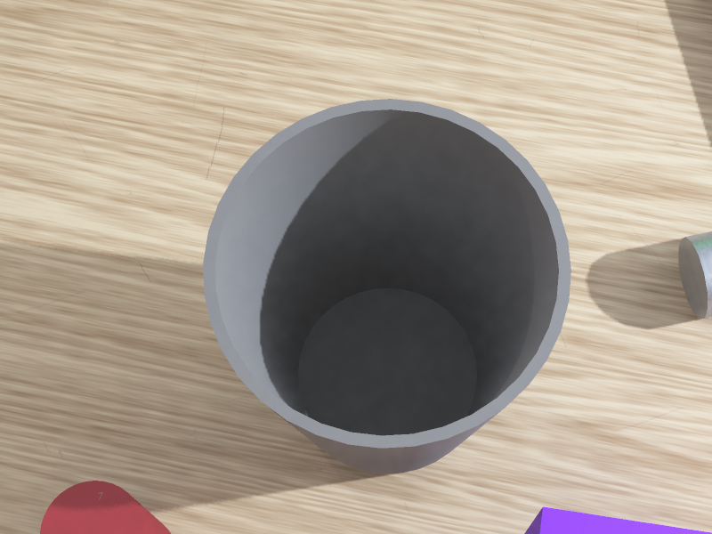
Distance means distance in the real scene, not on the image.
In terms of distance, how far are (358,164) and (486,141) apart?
0.137 ft

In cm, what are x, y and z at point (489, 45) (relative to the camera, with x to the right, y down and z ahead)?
(4.7, -7.7, 47.9)

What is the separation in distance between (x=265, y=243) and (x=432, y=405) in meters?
0.092

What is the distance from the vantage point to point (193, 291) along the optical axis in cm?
45.3

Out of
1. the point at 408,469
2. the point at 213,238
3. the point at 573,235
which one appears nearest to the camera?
the point at 213,238

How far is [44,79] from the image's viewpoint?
479 millimetres

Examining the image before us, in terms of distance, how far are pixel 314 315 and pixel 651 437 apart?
113 millimetres

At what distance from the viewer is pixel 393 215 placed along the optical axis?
402mm

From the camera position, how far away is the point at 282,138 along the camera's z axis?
34.8 cm

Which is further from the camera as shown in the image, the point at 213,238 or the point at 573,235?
the point at 573,235

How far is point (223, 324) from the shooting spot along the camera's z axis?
1.092 feet

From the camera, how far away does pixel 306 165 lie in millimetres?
364

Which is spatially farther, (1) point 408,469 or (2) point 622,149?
(2) point 622,149

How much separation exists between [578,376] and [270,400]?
5.77 inches

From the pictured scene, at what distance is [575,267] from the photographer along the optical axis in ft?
1.485

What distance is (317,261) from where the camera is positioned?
1.355 feet

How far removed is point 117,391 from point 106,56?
0.395 feet

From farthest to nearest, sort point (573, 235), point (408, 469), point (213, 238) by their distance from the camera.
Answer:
point (573, 235)
point (408, 469)
point (213, 238)

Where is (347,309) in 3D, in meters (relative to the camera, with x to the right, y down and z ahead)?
(-0.003, 0.014, 0.446)

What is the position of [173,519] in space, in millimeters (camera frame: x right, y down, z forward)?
(-57, 79, 429)

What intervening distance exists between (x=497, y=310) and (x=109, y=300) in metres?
0.133

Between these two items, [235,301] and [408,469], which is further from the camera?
[408,469]

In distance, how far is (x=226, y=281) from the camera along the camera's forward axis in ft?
1.143
